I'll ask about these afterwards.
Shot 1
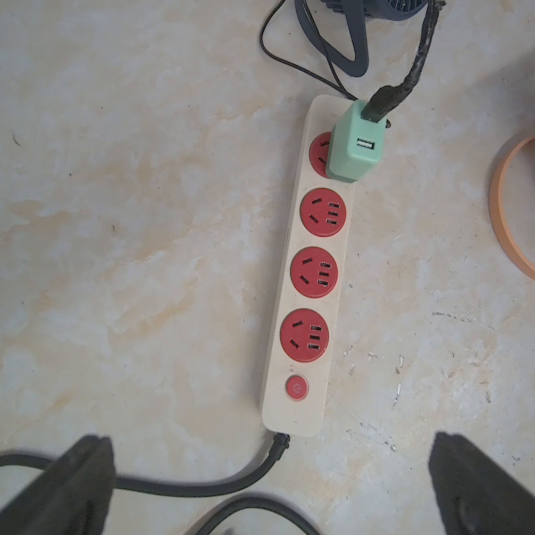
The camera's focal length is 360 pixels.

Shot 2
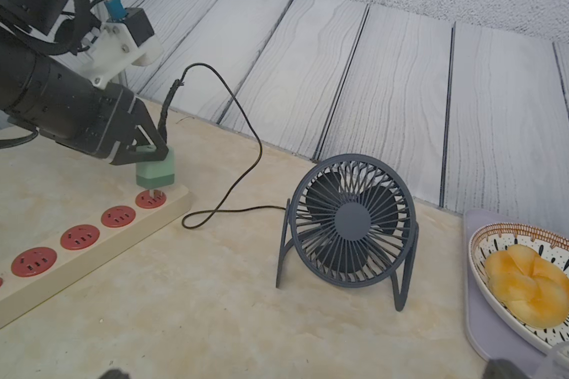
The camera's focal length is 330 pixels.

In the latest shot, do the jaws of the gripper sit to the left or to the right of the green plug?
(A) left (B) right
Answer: B
